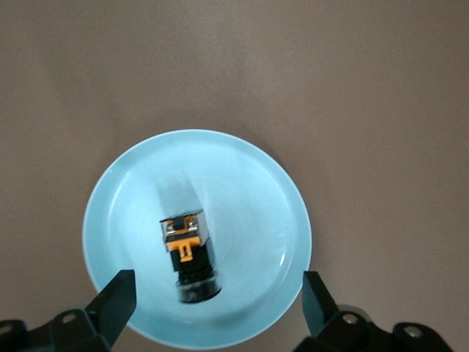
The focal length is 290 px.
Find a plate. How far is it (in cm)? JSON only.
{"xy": [257, 198], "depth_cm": 24.0}
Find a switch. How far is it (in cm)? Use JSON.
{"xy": [187, 249], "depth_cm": 21.3}
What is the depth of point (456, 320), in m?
0.26
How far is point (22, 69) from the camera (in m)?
0.23
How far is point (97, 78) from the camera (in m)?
0.23
